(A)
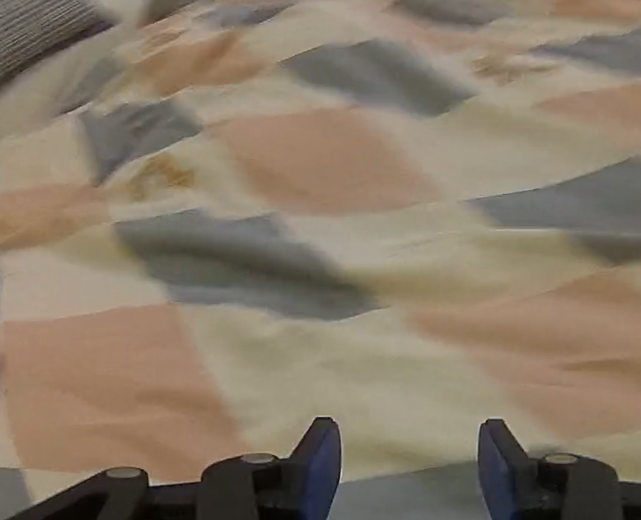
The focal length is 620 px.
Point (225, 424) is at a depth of 12.7 inches.
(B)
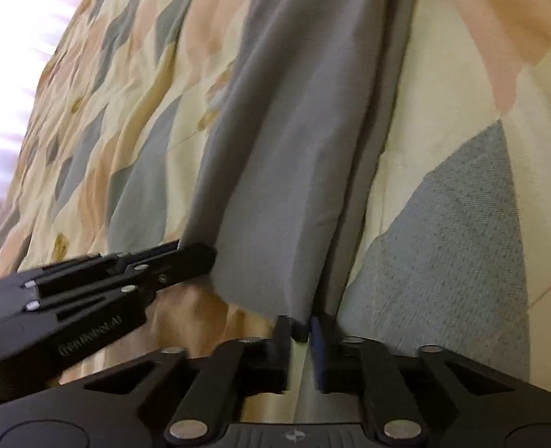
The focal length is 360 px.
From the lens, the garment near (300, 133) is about 7.0 inches away.
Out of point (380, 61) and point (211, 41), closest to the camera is point (380, 61).
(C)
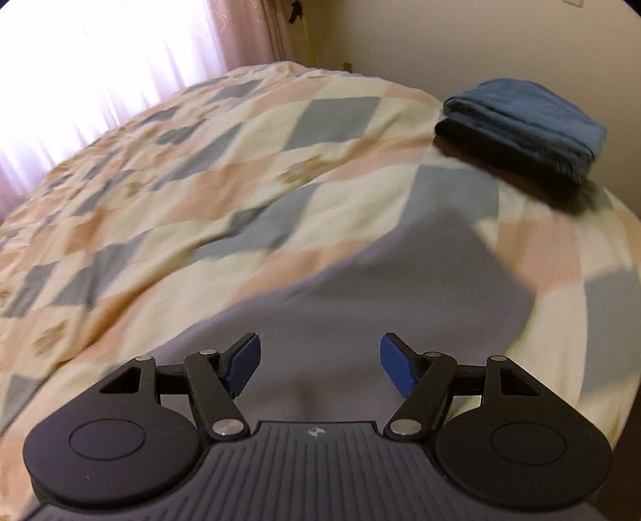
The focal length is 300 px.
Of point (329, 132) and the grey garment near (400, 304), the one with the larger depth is point (329, 132).
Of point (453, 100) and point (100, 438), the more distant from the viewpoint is point (453, 100).
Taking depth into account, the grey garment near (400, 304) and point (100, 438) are 8.8 inches apart.
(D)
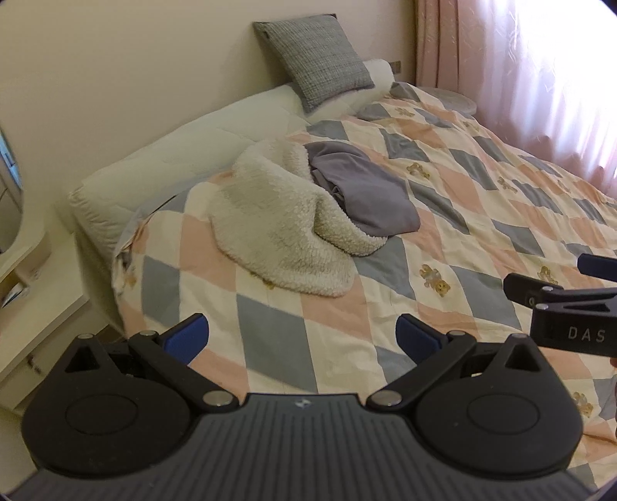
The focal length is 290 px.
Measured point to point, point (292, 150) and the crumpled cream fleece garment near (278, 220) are 10.9 inches apart.
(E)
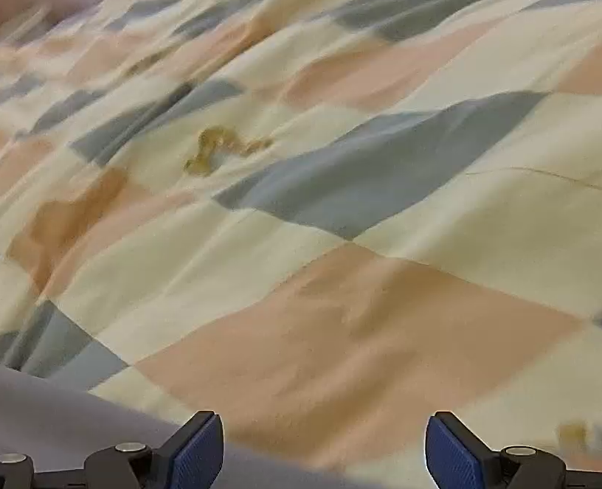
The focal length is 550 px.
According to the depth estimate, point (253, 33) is 22.1 inches from the camera.
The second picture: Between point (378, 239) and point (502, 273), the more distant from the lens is point (378, 239).
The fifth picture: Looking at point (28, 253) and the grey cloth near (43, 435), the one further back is point (28, 253).
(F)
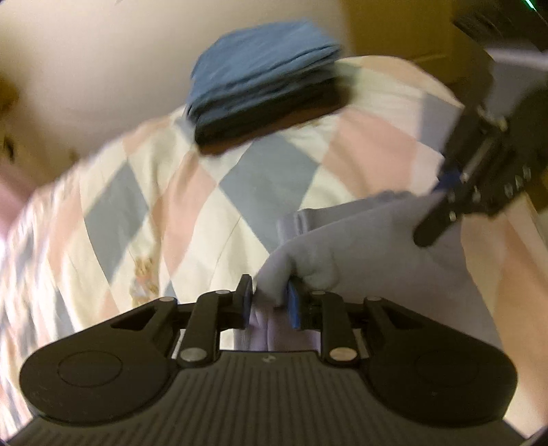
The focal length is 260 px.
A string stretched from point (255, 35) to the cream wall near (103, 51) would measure 46.8 inches.
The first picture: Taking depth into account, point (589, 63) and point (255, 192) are 13.7 inches apart.
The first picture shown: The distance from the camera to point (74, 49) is 37.5 inches.
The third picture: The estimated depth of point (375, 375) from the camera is 8.2 inches.
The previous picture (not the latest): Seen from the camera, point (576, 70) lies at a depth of 10.9 inches.
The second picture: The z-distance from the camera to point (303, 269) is 6.2 inches.
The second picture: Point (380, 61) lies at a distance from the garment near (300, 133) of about 2.1 inches.
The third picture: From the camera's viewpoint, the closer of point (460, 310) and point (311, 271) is point (460, 310).
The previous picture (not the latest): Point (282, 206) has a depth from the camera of 13.5 inches.
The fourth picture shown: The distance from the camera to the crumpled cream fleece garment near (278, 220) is 22.5 inches.
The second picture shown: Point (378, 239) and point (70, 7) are 83.6 inches apart.
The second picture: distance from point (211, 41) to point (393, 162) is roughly 9.3 inches
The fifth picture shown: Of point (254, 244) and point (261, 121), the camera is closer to point (254, 244).
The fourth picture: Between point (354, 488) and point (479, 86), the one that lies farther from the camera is point (479, 86).
